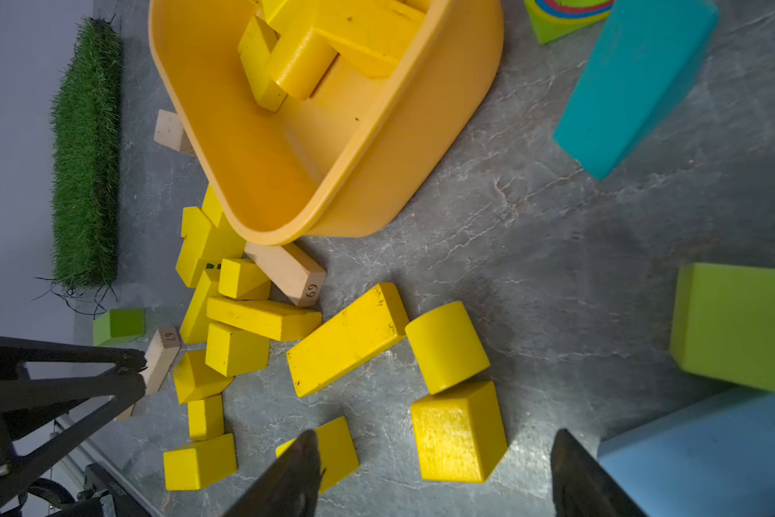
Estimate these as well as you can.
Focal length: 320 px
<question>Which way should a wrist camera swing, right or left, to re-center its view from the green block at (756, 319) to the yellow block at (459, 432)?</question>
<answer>Left</answer>
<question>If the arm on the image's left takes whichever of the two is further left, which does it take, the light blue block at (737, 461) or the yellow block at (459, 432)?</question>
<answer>The yellow block</answer>
